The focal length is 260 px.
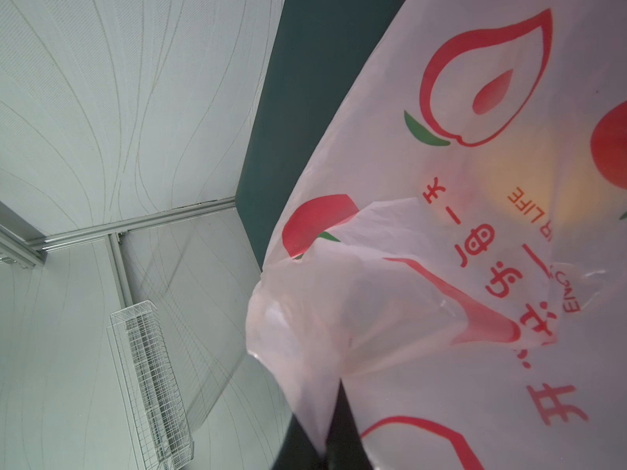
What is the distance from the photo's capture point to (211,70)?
516 mm

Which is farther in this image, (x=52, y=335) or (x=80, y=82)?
(x=52, y=335)

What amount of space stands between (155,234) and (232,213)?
0.262 metres

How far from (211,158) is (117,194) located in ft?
0.853

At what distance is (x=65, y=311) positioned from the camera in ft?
2.334

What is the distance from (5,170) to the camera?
49.5cm

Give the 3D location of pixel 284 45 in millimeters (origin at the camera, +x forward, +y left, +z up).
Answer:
(474, 52, 321)

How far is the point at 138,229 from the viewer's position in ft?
2.796

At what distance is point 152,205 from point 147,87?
0.419m

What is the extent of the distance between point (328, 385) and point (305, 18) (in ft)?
1.590

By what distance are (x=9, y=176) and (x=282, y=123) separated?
1.793ft

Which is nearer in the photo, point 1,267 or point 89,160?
point 89,160

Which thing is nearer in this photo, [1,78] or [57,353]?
[1,78]

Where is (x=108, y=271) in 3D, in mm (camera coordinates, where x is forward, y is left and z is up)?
(779, 611, -100)

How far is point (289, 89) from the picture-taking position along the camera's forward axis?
49.4 cm

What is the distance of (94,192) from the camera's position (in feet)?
2.147

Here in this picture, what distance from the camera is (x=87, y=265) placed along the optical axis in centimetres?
76.6

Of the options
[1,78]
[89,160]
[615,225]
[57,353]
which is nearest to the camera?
[615,225]

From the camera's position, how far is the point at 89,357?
69.6 centimetres

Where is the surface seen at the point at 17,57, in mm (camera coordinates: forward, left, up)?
(358, 412, 229)

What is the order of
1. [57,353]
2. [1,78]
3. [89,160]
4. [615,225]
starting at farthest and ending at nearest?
[57,353] > [89,160] > [1,78] > [615,225]

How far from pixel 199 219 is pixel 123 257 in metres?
0.251

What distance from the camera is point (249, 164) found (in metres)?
0.776
